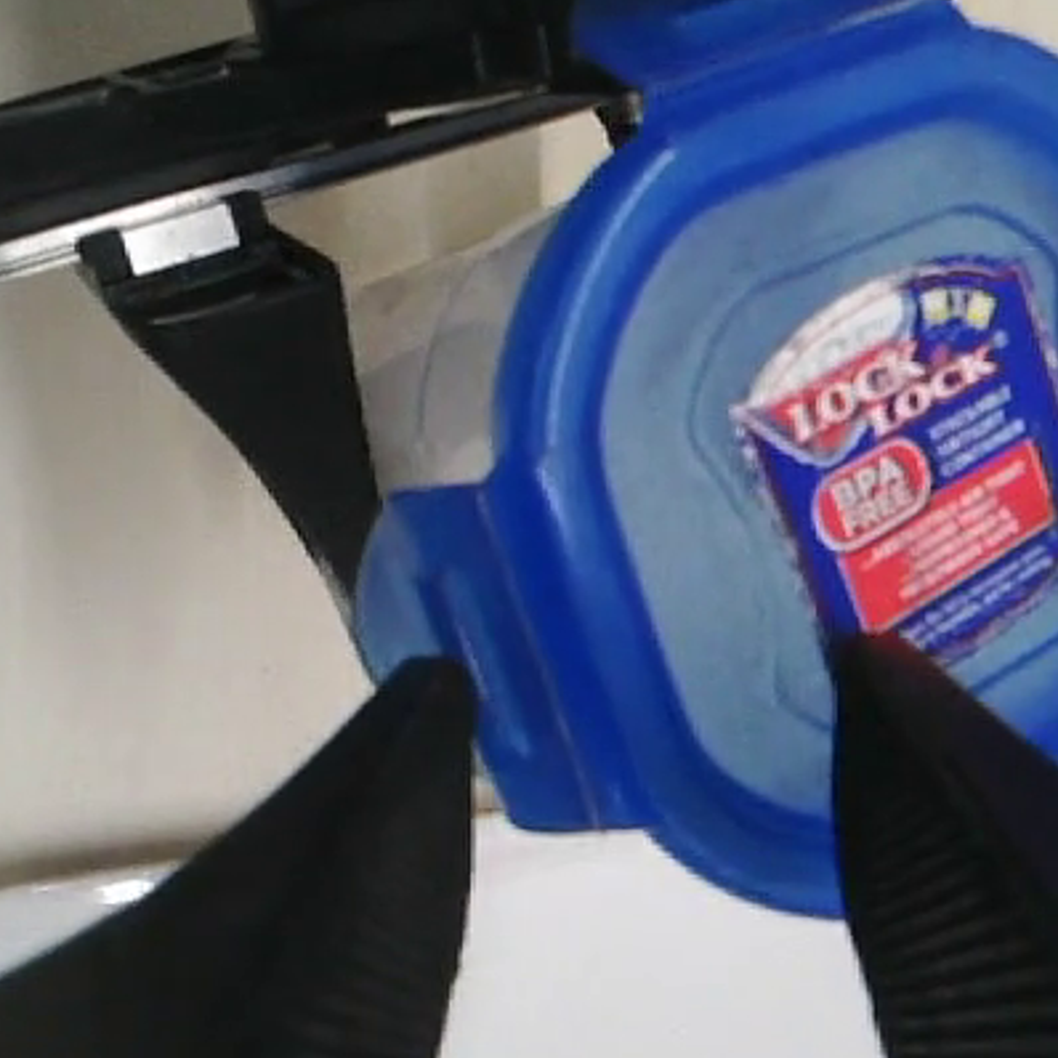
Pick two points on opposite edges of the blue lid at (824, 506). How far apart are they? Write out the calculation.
Physical size ≈ 8.5 cm
Opposite edges: (685, 860), (1008, 39)
Size in the image = √((1008 - 685)² + (860 - 39)²) = 882 px
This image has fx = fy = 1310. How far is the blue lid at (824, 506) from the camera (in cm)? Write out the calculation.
Depth = focal length × physical size / size in the image = 1310 × 8.5 / 882 = 12.6 cm
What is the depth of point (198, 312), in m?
0.140
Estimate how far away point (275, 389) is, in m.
0.146
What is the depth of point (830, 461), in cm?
12.7
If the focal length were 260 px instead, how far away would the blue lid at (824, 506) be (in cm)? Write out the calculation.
Depth = focal length × physical size / size in the image = 260 × 8.5 / 882 = 2.5 cm
